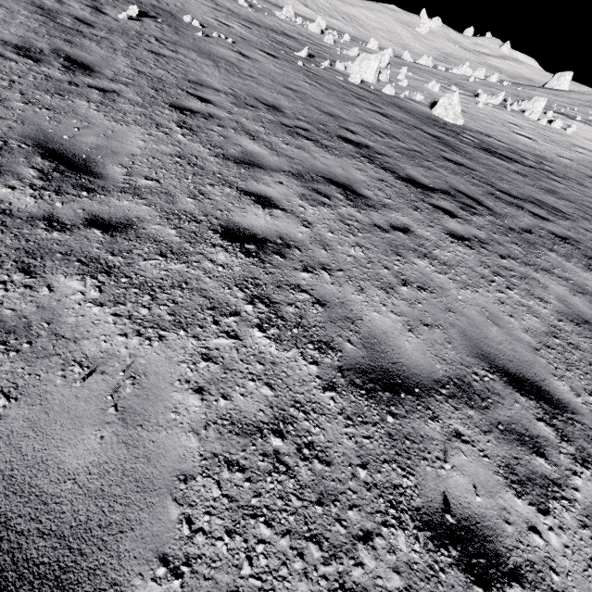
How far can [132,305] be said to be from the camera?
2408mm

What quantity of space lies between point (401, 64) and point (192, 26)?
27294 millimetres

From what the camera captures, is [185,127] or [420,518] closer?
[420,518]

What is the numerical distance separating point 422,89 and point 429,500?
27801 millimetres

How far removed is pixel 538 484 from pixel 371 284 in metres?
2.28

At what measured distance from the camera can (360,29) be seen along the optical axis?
67098 millimetres

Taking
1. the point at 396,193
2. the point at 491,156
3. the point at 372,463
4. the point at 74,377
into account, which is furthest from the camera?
the point at 491,156

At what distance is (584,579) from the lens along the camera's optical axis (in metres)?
1.96

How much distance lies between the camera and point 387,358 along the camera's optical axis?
2.82 m

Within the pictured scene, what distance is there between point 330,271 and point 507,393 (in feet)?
7.20

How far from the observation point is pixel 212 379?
7.12ft

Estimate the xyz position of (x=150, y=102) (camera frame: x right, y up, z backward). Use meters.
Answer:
(-2.73, 3.63, -5.58)

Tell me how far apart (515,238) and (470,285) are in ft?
10.3

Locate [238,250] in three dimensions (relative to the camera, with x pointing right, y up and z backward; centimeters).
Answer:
(-64, 50, -329)

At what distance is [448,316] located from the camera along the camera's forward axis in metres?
3.59

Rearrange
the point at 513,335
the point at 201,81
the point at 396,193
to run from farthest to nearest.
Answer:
the point at 201,81 > the point at 396,193 > the point at 513,335

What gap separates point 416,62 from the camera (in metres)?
40.9

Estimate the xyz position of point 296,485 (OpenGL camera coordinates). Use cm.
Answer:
(1, -119, -185)

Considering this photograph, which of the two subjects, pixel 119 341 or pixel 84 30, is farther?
pixel 84 30

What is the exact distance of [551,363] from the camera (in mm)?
3543

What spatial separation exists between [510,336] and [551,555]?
228 cm

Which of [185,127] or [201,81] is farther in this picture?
[201,81]

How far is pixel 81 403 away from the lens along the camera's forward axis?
71.6 inches
